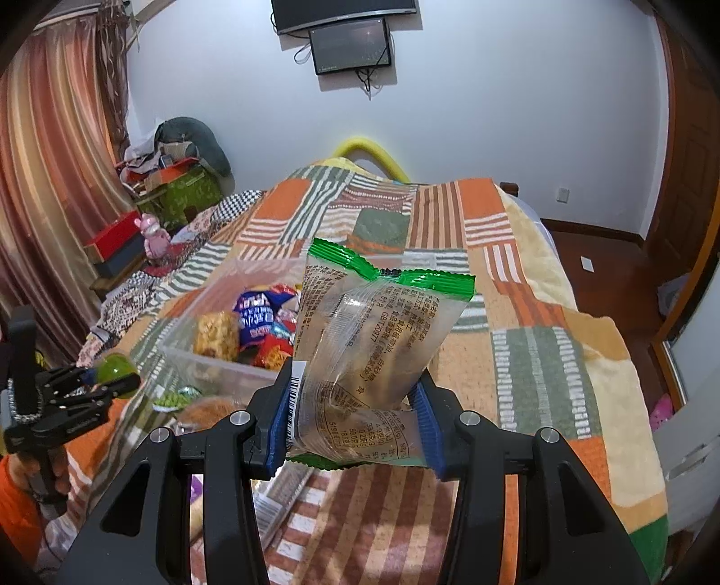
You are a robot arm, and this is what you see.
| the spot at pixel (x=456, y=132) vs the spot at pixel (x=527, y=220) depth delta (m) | 0.752 |
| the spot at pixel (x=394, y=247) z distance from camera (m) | 0.541 |
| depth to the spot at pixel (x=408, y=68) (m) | 1.037 |
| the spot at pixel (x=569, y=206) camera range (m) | 1.302 |
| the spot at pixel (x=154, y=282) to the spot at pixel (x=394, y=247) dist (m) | 0.726 |
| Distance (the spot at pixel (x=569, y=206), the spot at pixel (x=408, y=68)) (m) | 1.281 |
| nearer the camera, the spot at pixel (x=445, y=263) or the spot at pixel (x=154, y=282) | spot at pixel (x=445, y=263) |
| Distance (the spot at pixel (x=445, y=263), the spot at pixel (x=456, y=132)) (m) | 1.188 |
